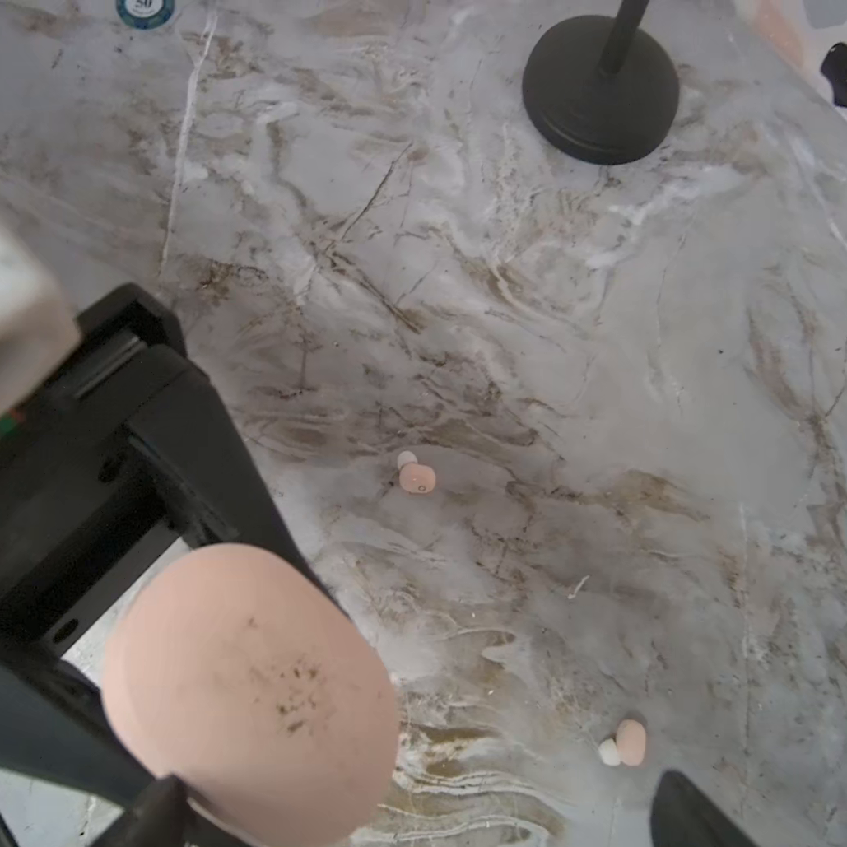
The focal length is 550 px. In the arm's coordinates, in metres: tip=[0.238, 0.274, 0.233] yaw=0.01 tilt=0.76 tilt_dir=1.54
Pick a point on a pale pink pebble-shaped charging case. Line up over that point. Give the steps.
Pale pink pebble-shaped charging case: at (244, 684)
Spot straight below the gripper: (398, 710)
Error right in the picture ~ -0.032 m
Error up in the picture ~ 0.018 m
Picture right, in the arm's axes = (cos(yaw), sin(yaw)) = (cos(0.01), sin(0.01)) = (1.000, 0.010)
Picture up, in the arm's axes = (-sin(yaw), cos(yaw)) = (-0.010, 1.000)
Move = error right * picture right + error up * picture up = -0.032 * (1.000, 0.010) + 0.018 * (-0.010, 1.000) = (-0.032, 0.018) m
New position = tip + move = (0.238, 0.274) + (-0.032, 0.018) = (0.206, 0.292) m
Distance to move = sqrt((-0.032)**2 + 0.018**2) = 0.037 m
Lined up already (within 0.02 m)? 0.037 >= 0.02, so no
